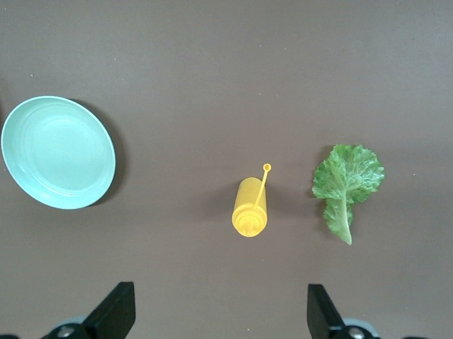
To make the yellow squeeze bottle at 249,218's bounding box enclose the green lettuce leaf as well, do you extend it on the left or right side? Answer: Right.
If I want a cropped picture showing the yellow squeeze bottle at 249,218 without the green lettuce leaf, should I cut from the right or left side? Answer: Right.
